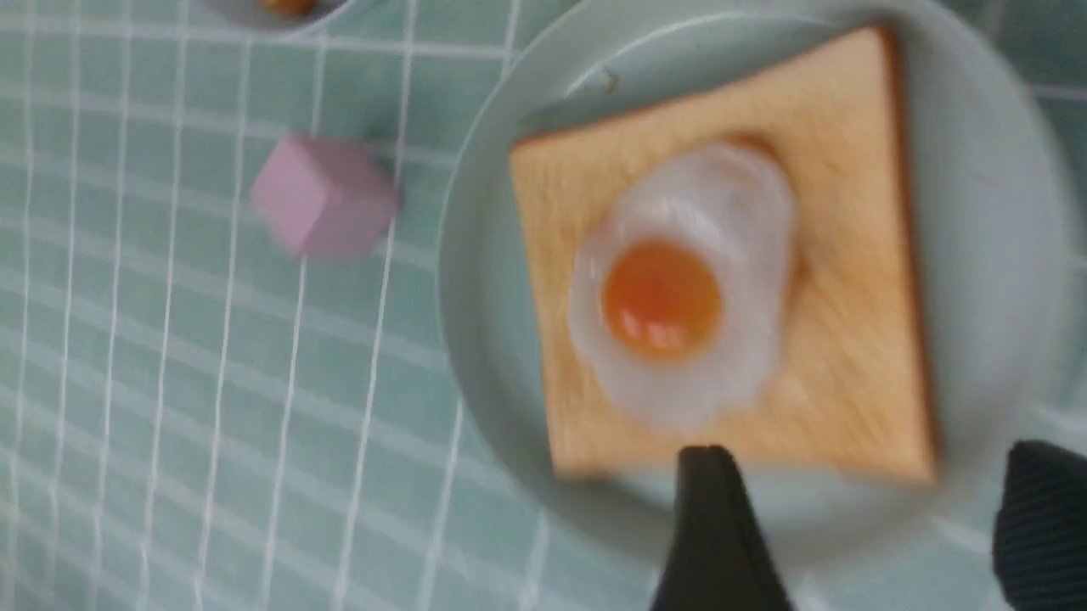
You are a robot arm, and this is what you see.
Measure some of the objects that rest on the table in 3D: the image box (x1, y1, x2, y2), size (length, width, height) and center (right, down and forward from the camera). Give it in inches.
1. pink block: [251, 133, 399, 258]; [1.5, 1.3, 1.4]; [-3.1, -1.6, 11.4] in

